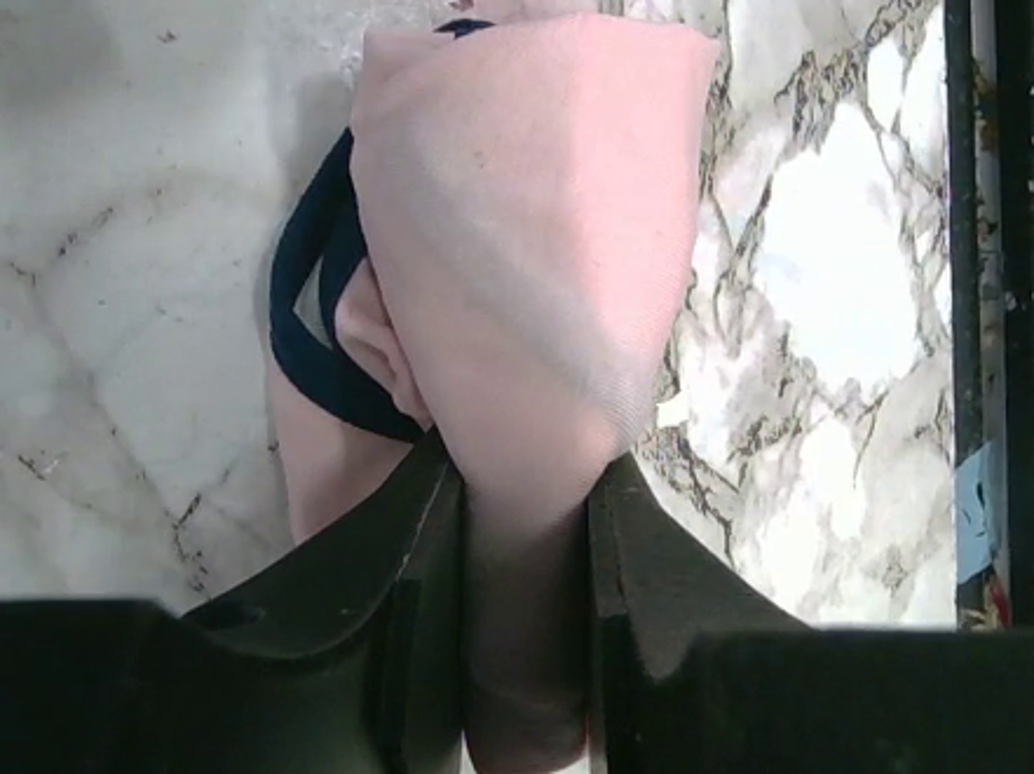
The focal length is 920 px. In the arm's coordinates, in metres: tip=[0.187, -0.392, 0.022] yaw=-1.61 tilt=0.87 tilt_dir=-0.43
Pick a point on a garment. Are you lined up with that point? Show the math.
Garment: at (493, 223)
Where the gripper would land, going straight down: (524, 455)
Gap right in the image ≈ -0.016 m
Gap up in the image ≈ 0.035 m
Image right, in the arm's axes = (cos(yaw), sin(yaw)) = (cos(-1.61), sin(-1.61)) = (-0.039, -0.999)
Image up, in the arm's axes = (-sin(yaw), cos(yaw)) = (0.999, -0.039)
Move = gap right × image right + gap up × image up = -0.016 × (-0.039, -0.999) + 0.035 × (0.999, -0.039) = (0.036, 0.015) m
New position = tip + move = (0.187, -0.392) + (0.036, 0.015) = (0.223, -0.377) m
Length of the move = √(0.036² + 0.015²) = 0.039 m
Lined up (within 0.02 m)? 0.039 ≥ 0.02, so no
